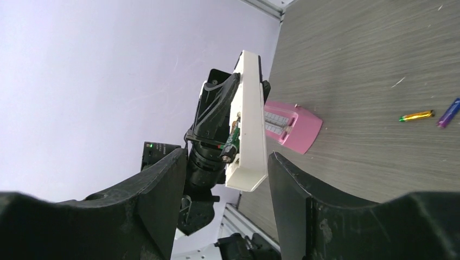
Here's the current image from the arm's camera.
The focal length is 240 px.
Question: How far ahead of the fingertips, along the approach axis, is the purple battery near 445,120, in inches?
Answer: 5.2 inches

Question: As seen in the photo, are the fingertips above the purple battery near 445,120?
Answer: no

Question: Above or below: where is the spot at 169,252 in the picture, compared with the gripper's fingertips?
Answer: below

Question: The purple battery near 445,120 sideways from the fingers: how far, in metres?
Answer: right by 0.295 metres

